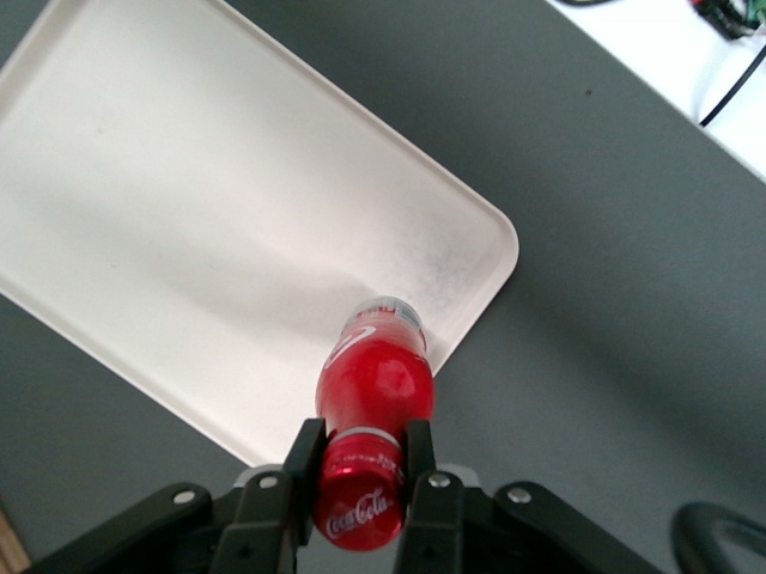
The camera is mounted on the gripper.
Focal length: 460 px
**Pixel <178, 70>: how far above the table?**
~0.0cm

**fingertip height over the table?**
~20.3cm

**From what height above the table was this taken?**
~35.5cm

